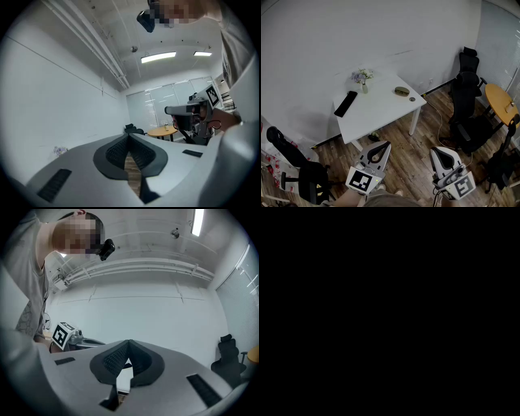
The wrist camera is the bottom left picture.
The camera is separated from the spot at (160, 337) by 0.93 meters.
Between the spot at (153, 318) and the spot at (97, 309), the one lying at greater depth is the spot at (97, 309).
Between the spot at (156, 344) and the spot at (80, 311), the lens is nearest to the spot at (156, 344).
Looking through the camera, the spot at (118, 294) is about 1.40 meters away.
The range from the camera to the spot at (122, 304) is 1.28 meters.
